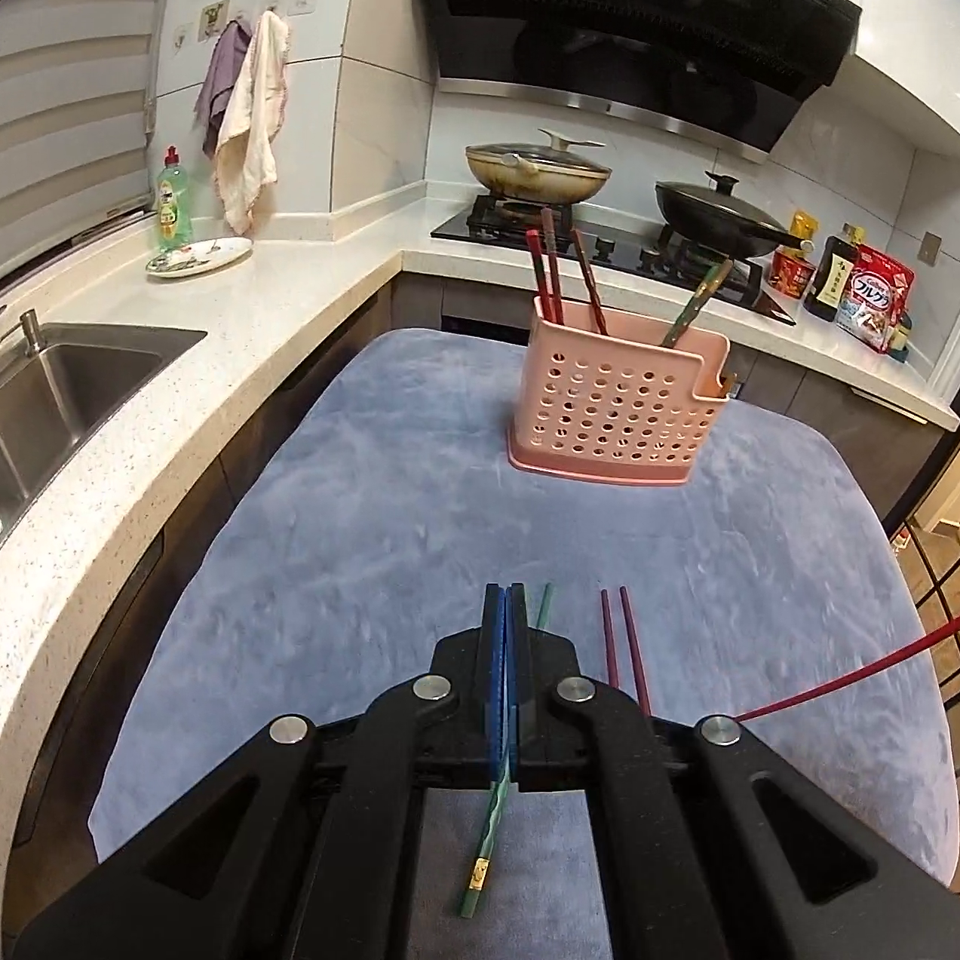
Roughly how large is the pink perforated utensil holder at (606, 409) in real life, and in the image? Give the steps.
Real size ≈ 15.9 cm
Edges: (605, 482), (637, 315)
Size in pixels = sqrt((637 - 605)^2 + (482 - 315)^2) = 170 px
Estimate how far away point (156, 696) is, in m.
0.21
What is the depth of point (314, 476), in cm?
37.8
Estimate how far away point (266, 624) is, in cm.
27.3
